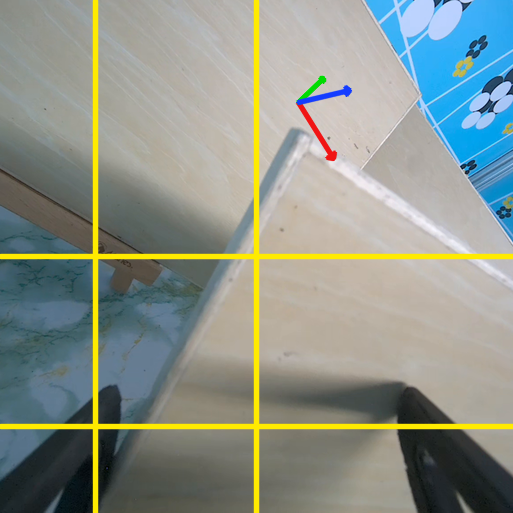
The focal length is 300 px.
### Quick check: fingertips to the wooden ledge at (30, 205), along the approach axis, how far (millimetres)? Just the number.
163

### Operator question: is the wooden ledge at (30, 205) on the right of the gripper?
no

